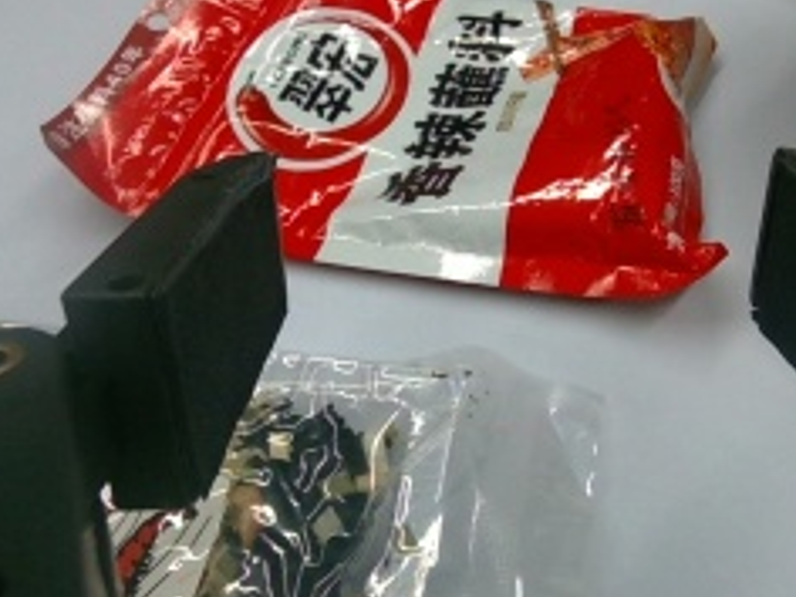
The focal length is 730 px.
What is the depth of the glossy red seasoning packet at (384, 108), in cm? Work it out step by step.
Physical span ≈ 21.1 cm
Endpoints: (125, 39), (701, 194)
Span in pixels = sqrt((701 - 125)^2 + (194 - 39)^2) = 596 px
Depth = focal length * physical span / span in pixels = 730 * 21.1 / 596 = 25.8 cm
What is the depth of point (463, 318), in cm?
21.5
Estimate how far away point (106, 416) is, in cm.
7.6
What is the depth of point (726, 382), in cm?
19.9
